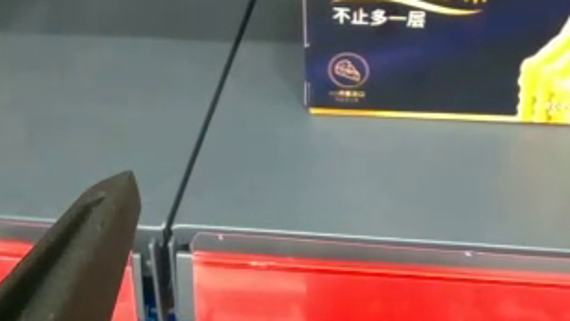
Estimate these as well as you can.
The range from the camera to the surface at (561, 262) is 20.2 centimeters.
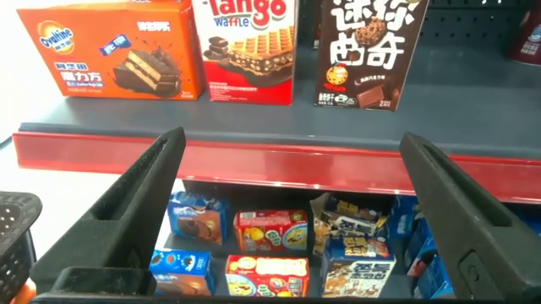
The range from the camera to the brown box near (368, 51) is 27.4 centimeters.
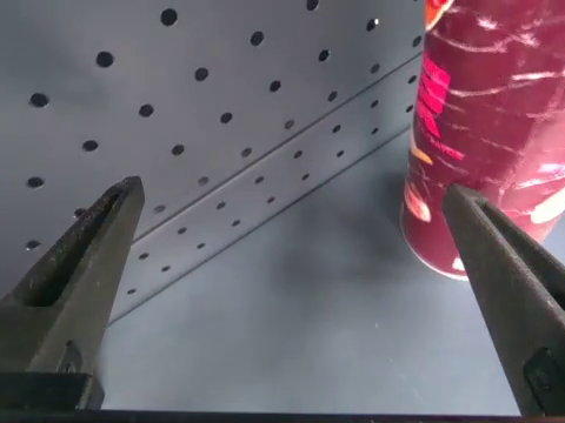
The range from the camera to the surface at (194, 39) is 13.7 centimeters.
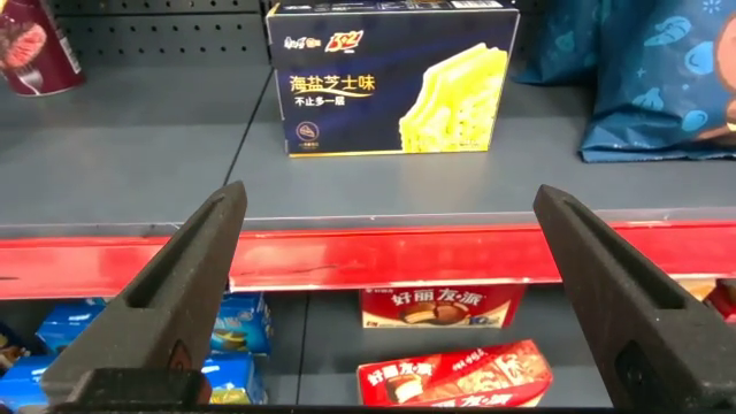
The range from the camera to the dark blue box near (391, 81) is 27.0 centimeters.
